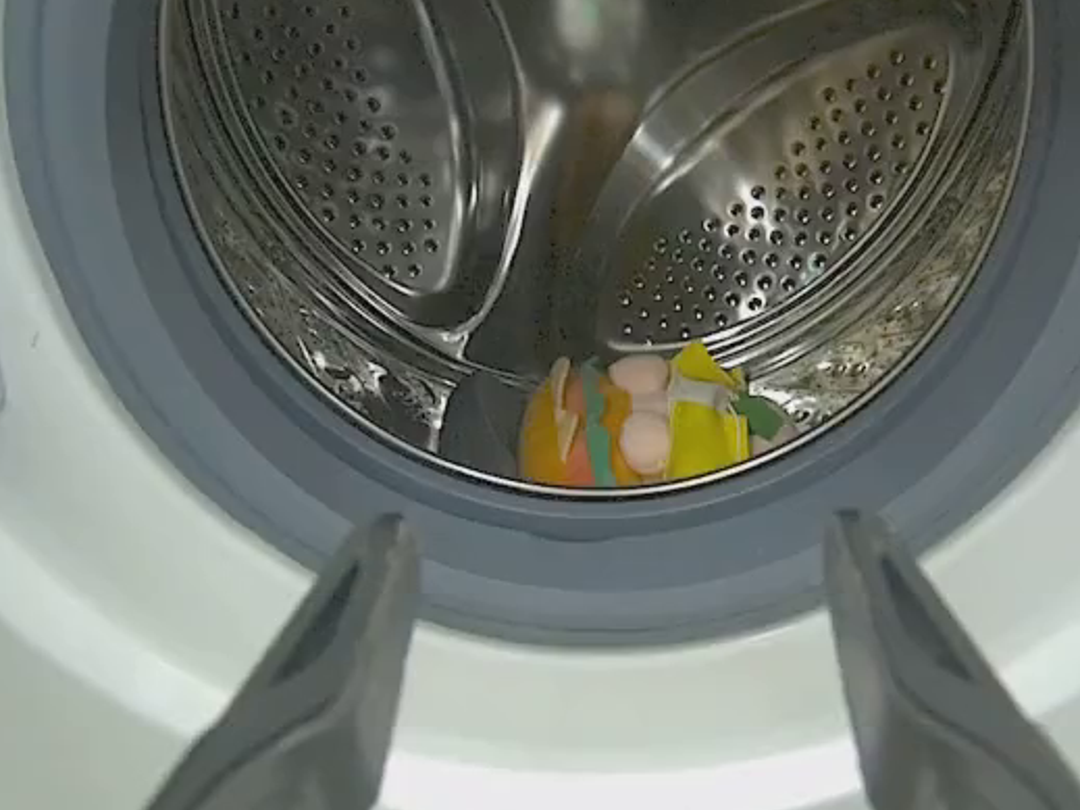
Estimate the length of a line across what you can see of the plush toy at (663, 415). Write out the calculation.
Real size: about 14.3 cm
Endpoints: (523, 430), (771, 404)
Size in the image = sqrt((771 - 523)^2 + (430 - 404)^2) = 249 px
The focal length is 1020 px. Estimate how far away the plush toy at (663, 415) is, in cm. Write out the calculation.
Depth = focal length * real size / size in the image = 1020 * 14.3 / 249 = 58.6 cm
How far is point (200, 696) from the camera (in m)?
0.39
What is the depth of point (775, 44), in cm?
63.1
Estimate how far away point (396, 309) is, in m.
0.69
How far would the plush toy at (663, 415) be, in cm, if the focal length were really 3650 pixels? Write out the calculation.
Depth = focal length * real size / size in the image = 3650 * 14.3 / 249 = 209.6 cm
